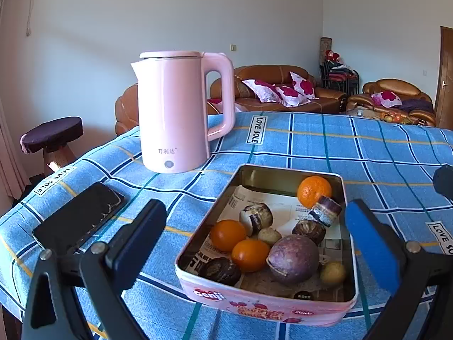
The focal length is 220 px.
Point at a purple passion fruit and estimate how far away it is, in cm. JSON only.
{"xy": [292, 258], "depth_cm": 16.0}
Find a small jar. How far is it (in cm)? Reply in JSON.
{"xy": [326, 210], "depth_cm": 23.4}
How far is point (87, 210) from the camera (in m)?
0.225
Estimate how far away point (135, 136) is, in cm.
45.5
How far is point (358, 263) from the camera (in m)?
0.189
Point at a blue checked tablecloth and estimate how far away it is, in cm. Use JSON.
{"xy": [385, 152], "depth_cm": 42.4}
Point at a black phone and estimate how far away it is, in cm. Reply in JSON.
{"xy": [80, 218], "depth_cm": 20.9}
